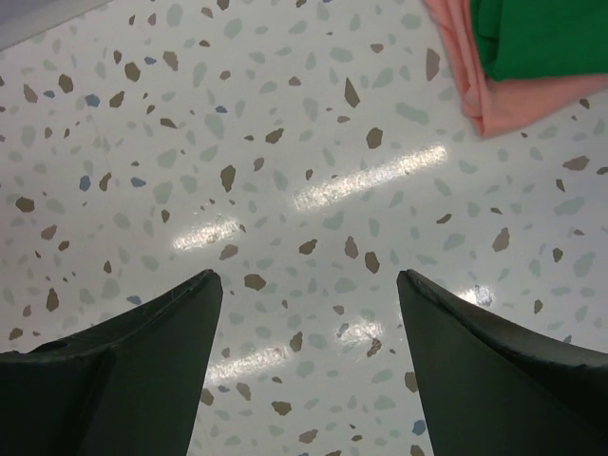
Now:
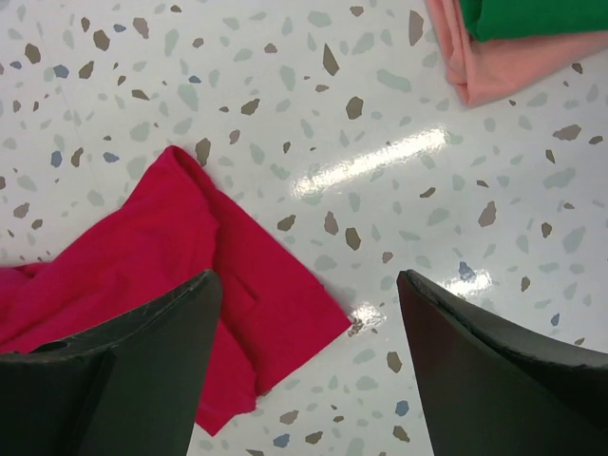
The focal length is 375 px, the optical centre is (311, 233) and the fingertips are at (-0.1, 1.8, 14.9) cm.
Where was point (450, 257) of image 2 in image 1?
[466, 281]
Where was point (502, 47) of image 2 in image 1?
[515, 85]
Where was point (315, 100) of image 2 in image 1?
[337, 130]
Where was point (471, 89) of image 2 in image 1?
[486, 123]
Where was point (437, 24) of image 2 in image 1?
[453, 62]
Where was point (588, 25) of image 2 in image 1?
[599, 67]
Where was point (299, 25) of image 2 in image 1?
[322, 60]
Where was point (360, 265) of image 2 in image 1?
[379, 287]
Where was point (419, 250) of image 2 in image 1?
[436, 273]
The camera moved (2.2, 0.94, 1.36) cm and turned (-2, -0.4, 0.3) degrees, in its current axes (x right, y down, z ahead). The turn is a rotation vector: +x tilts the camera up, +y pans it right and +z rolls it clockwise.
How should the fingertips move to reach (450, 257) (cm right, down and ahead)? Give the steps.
Same point in image 1: (466, 281)
Lens distortion: small
With the camera's turn undone = (466, 281) rotated by (2, 0.4, -0.3) degrees = (469, 267)
Shift in x = 469 − 450 = 19 px
Pixels from centre = 469 − 311 = 158 px
Depth = (focal length × move right − pixels from centre × move ahead) ÷ shift = (375 × 2.2 − 158 × 1.36) ÷ 19 = (825 − 214.88) ÷ 19 = 610.12 ÷ 19 = 32.1 cm
Right of the camera = (x − centre x) × depth ÷ focal length = (450 − 311) × 32.1 ÷ 375 = 11.9 cm
Down from the camera = (y − centre y) × depth ÷ focal length = (257 − 233) × 32.1 ÷ 375 = 2.1 cm
Offset = (right, down, depth) − fingertips = (11.9, 2.1, 32.1) − (-0.1, 1.8, 14.9) = (12.0, 0.3, 17.2) cm
Between the fingers? no
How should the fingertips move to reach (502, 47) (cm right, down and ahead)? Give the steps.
Same point in image 1: (515, 85)
Lens distortion: small
With the camera's turn undone = (515, 85) rotated by (2, 0.4, -0.3) degrees = (521, 68)
Shift in y = 68 − 47 = 21 px
Pixels from centre = 68 − 233 = -165 px
Depth = (focal length × move down − pixels from centre × move ahead) ÷ shift = (375 × 0.94 − (-165) × 1.36) ÷ 21 = (352.5 − (-224.4)) ÷ 21 = 576.9 ÷ 21 = 27.5 cm
Right of the camera ≈ 14.2 cm
Down from the camera ≈ -14.0 cm
Offset = (right, down, depth) − fingertips = (14.2, -14.0, 27.5) − (-0.1, 1.8, 14.9) = (14.3, -15.8, 12.6) cm
Between the fingers? no
